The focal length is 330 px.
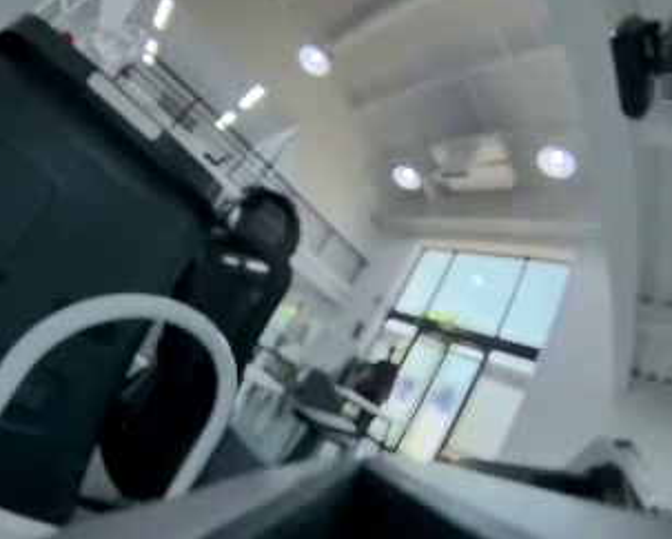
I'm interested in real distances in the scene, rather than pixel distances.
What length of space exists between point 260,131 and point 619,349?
19.922 feet

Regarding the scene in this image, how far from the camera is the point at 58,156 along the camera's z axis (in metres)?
0.414

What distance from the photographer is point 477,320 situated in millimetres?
5212

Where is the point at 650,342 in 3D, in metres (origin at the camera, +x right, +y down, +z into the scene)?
(3.242, 0.707, 2.555)

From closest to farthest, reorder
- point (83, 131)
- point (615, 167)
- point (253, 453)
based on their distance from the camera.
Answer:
1. point (83, 131)
2. point (253, 453)
3. point (615, 167)

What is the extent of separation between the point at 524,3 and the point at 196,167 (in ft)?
14.811

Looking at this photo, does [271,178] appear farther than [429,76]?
Yes

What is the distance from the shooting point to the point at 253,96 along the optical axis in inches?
213.58

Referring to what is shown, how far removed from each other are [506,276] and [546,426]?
2.646m

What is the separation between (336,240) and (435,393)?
356.4cm

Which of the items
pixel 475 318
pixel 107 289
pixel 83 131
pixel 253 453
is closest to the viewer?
pixel 83 131

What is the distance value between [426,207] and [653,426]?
17.214 ft

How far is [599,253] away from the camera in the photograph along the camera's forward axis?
4251mm

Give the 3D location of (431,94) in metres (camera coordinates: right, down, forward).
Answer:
(1.457, -2.772, 4.811)

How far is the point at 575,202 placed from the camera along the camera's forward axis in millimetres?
4446

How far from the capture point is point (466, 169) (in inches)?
208.62

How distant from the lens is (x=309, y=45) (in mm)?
4859

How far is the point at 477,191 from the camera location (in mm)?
5840

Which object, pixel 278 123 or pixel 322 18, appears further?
pixel 278 123

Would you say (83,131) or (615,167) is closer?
(83,131)

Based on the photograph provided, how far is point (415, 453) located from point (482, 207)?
170.09 inches

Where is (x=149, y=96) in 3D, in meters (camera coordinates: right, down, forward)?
(-3.067, -2.869, 4.850)

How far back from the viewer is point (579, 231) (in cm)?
435.6
